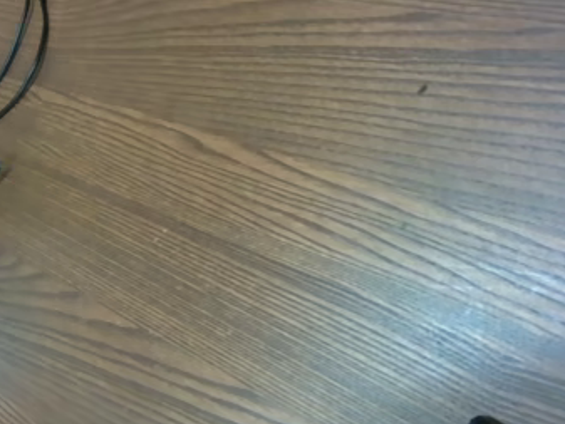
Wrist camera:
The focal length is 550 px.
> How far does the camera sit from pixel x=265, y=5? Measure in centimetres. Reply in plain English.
From the viewpoint of this photo, pixel x=265, y=5 is 43.9 cm away.
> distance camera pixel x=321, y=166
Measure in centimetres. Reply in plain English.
The depth of pixel x=321, y=166 is 39.3 cm.
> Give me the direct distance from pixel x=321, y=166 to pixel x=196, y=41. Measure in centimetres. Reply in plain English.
Pixel x=196, y=41 lies at a distance from pixel x=321, y=166 of about 16.2 cm.
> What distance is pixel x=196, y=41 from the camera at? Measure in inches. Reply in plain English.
Looking through the camera, pixel x=196, y=41 is about 18.0 in away.
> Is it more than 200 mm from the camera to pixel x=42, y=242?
Yes.
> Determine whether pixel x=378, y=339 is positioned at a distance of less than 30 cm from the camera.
No.
